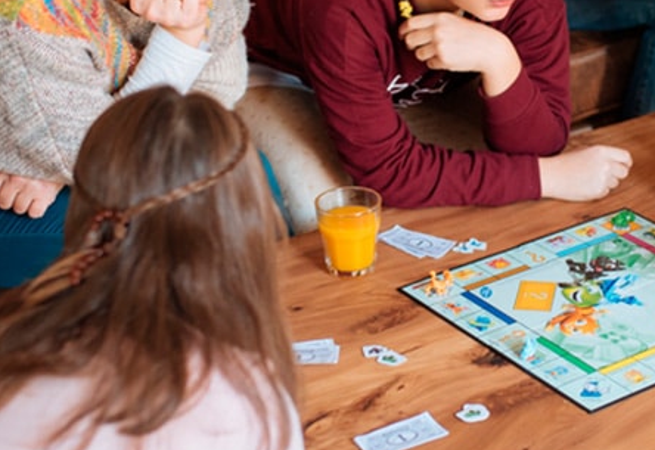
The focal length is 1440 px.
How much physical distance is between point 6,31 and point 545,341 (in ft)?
2.96

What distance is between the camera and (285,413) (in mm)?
1294

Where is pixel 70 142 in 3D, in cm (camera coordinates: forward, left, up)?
(216, 38, 12)

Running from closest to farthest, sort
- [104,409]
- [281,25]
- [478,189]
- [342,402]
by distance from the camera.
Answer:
[104,409] < [342,402] < [478,189] < [281,25]

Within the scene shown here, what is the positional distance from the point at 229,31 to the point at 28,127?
0.38 m

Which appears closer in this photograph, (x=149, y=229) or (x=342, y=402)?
(x=149, y=229)

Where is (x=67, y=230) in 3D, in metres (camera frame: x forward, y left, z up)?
(1.31, 0.23, 0.00)

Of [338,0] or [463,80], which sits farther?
[463,80]

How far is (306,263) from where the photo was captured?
2.03 metres

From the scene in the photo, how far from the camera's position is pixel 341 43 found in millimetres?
2242

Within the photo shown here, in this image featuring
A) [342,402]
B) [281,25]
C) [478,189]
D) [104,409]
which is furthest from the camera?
[281,25]

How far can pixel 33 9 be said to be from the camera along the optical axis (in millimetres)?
2120

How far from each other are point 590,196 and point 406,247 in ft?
1.03

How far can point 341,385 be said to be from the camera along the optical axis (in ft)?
5.68

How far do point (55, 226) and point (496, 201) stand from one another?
2.21ft

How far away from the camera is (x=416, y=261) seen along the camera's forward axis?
2.01m

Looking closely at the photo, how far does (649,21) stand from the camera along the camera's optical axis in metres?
2.97

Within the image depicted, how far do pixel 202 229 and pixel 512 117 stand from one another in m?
1.11

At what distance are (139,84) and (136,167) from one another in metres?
0.97

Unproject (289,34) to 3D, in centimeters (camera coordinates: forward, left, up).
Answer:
(254, 7, 34)

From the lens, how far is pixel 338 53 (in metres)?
2.24

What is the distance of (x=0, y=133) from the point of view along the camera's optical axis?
7.10 ft

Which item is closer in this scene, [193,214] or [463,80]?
[193,214]
